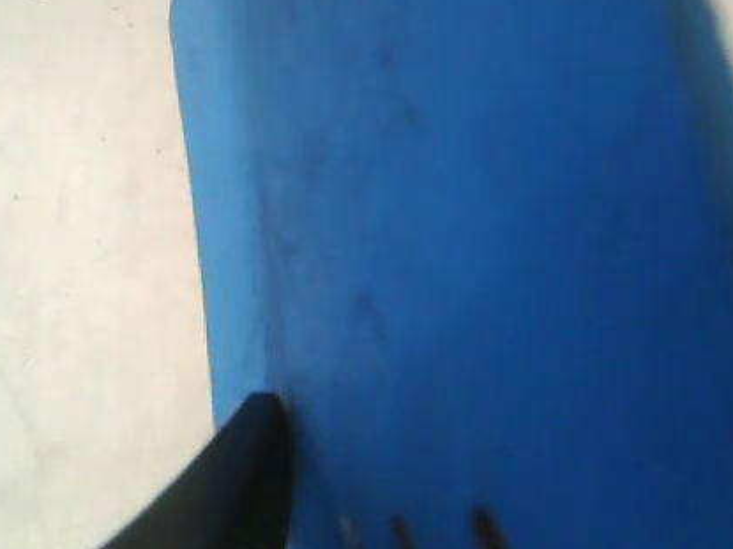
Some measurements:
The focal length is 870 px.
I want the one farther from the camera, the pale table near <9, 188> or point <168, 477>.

pale table near <9, 188>

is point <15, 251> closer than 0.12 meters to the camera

No

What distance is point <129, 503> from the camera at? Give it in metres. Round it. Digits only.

0.24

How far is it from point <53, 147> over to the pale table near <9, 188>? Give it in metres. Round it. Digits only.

0.02

